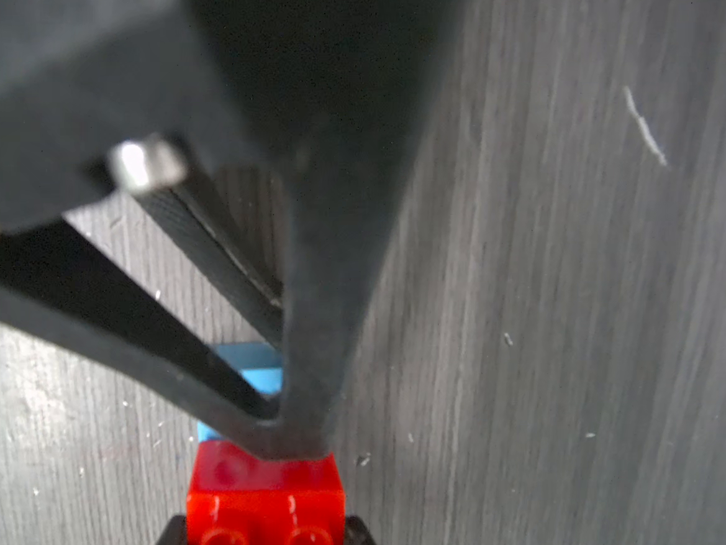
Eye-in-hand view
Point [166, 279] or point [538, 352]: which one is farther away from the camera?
Point [538, 352]
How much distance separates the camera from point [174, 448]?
About 11.1 cm
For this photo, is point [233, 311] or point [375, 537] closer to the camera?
Point [233, 311]
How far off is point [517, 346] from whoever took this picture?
About 13.1 cm
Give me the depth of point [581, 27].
About 12.0 cm
